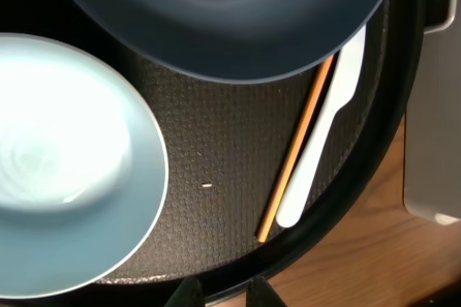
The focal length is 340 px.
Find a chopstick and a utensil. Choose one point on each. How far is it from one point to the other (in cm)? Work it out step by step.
Chopstick: at (307, 116), depth: about 23.7 cm
Utensil: at (350, 57), depth: about 23.6 cm
Difference in the image plane: about 5.2 cm
Depth difference = 23.7 - 23.6 = 0.1 cm
Distance = sqrt(difference in the image plane^2 + depth difference^2) = sqrt(5.2^2 + 0.1^2) = 5.2 cm
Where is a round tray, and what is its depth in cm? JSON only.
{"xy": [228, 123], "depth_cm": 22.4}
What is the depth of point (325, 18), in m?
0.193
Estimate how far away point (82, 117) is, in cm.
18.5
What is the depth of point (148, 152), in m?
0.178
